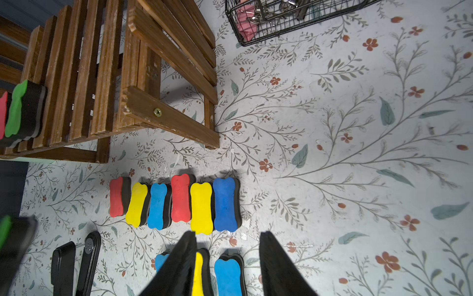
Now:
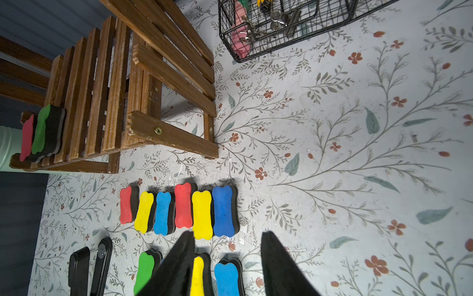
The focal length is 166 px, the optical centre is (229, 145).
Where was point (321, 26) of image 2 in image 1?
[335, 9]
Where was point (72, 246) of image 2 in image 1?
[56, 241]
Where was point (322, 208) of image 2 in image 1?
[331, 202]
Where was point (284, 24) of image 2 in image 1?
[295, 5]
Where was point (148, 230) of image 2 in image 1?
[141, 224]
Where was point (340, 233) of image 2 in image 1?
[350, 228]
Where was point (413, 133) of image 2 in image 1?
[430, 125]
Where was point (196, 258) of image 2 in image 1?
[196, 256]
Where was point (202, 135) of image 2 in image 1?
[202, 123]
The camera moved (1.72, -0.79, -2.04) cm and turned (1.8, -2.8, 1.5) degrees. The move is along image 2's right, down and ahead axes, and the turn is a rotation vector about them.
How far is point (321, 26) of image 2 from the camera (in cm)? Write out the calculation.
Same point in image 1: (335, 9)
Lens distortion: small, but non-square pixels can throw off triangulation
Estimated depth ≈ 26.7 cm
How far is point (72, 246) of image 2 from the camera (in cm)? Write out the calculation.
Same point in image 1: (56, 241)
Lens distortion: small, but non-square pixels can throw off triangulation
Estimated depth ≈ 43.8 cm
